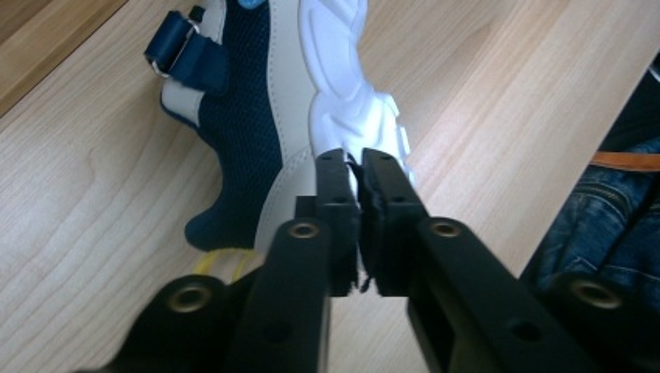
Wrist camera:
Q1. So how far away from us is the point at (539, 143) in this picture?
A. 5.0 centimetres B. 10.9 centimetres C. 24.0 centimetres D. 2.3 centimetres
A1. C

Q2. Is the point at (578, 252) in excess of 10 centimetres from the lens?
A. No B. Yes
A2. B

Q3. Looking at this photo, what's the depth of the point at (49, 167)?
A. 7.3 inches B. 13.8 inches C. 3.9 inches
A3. A

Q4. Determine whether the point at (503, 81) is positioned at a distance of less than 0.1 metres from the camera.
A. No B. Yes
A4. A

